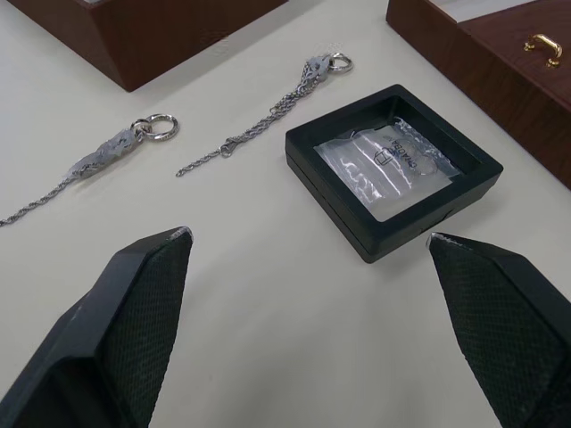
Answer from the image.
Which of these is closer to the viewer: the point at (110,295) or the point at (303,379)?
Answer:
the point at (110,295)
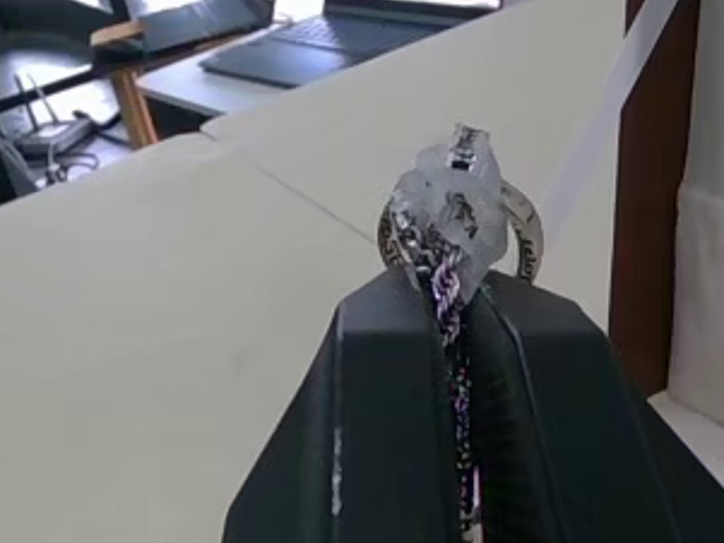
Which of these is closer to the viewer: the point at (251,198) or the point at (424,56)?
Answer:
the point at (251,198)
